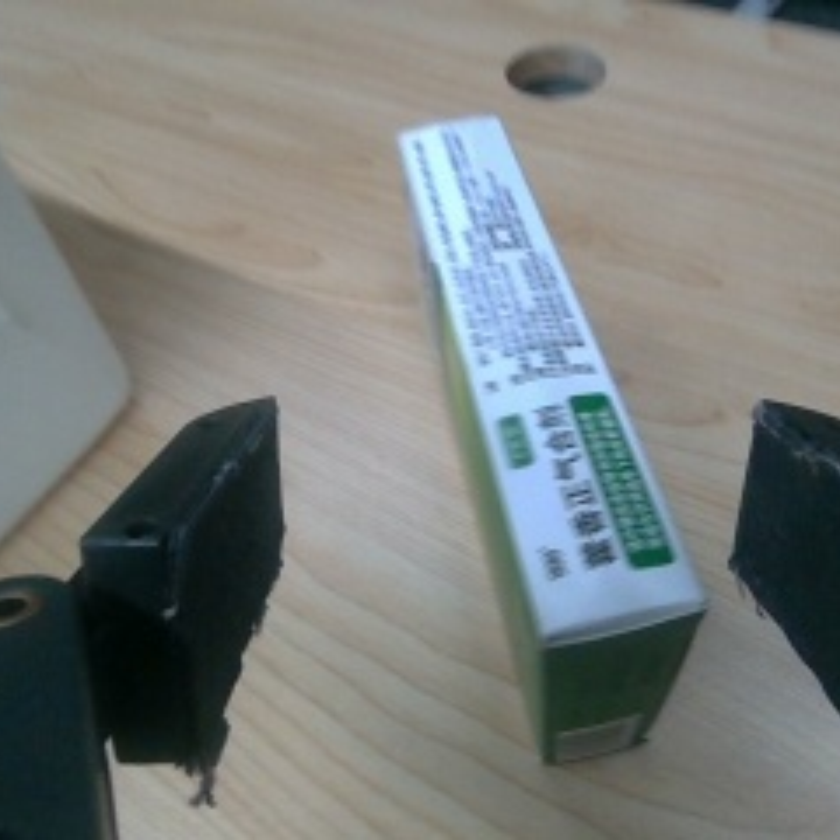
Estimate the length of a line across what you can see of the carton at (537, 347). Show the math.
Physical size ~ 16.1 cm
Opposite edges: (478, 115), (639, 742)
Apparent size = sqrt((639 - 478)**2 + (742 - 115)**2) = 647 px
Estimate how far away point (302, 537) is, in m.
0.237
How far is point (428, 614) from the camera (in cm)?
21.9
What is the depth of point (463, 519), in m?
0.236
